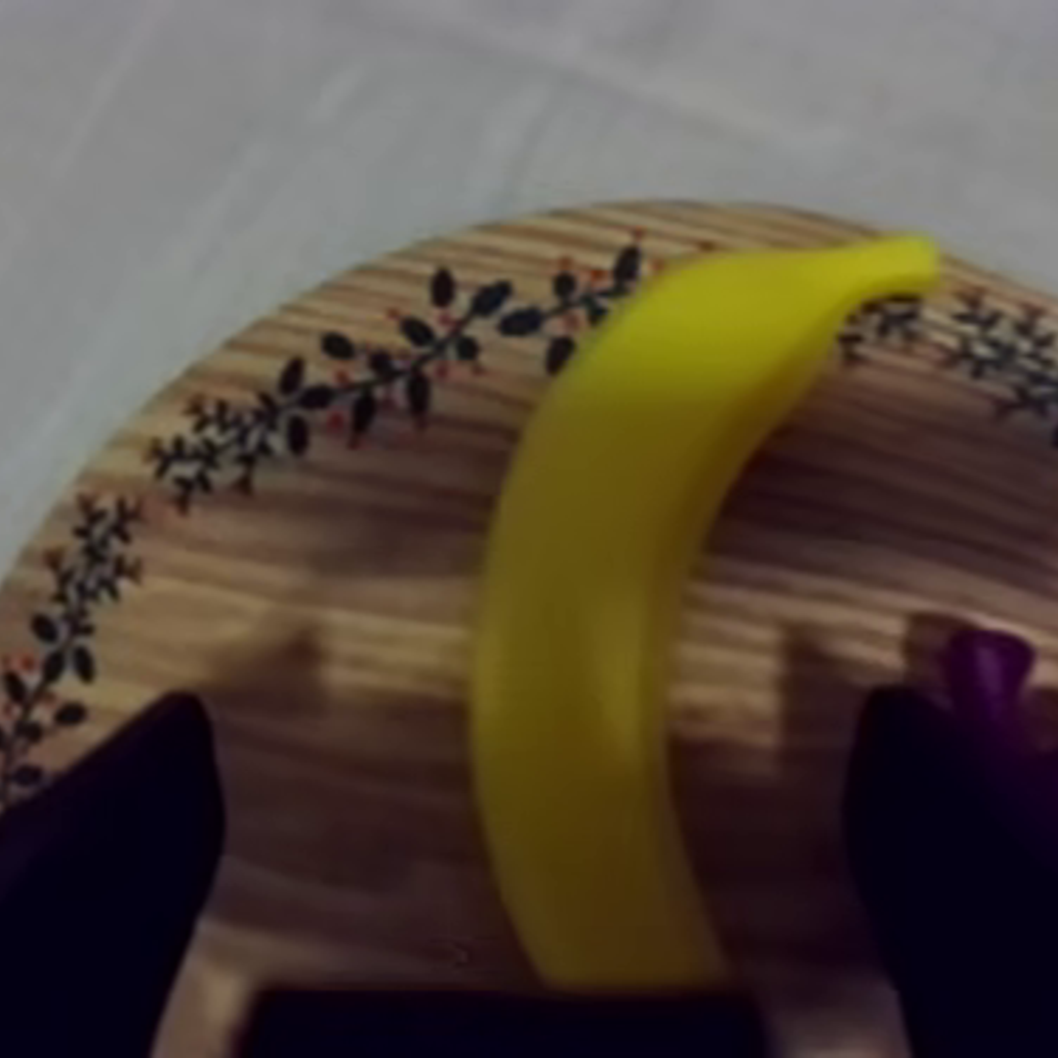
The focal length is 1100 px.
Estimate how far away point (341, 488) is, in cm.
19.9
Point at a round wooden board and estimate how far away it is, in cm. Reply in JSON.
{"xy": [305, 538], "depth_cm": 19.9}
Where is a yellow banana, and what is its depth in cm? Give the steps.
Location: (612, 620)
Edge pixels: (537, 975), (759, 251)
Size in pixels = sqrt((759 - 537)^2 + (975 - 251)^2) = 757 px
Actual size ≈ 12.4 cm
Distance from the camera = focal length * actual size / size in pixels = 1100 * 12.4 / 757 = 18.0 cm
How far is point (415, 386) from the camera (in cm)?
20.0
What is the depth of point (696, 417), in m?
0.169
